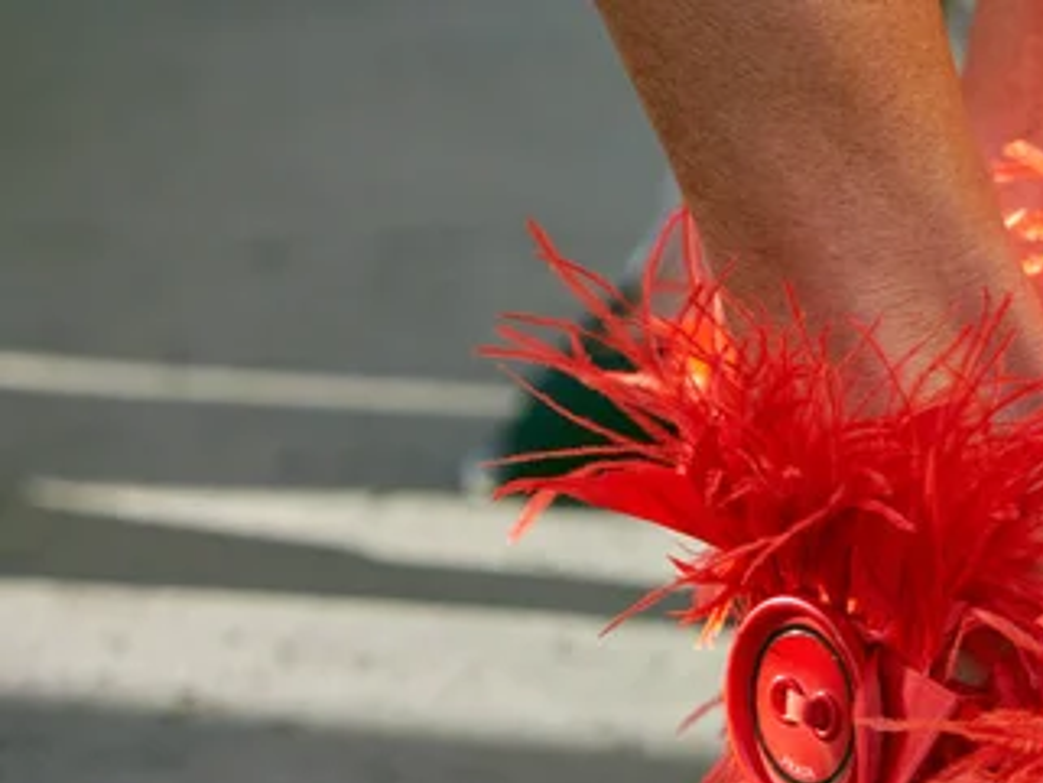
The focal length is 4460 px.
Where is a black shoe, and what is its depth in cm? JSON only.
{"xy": [547, 427], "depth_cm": 173.6}
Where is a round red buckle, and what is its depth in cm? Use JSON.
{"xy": [797, 706], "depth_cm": 107.4}
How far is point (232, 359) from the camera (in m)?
1.93
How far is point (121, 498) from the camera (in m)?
1.71
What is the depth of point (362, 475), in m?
1.74
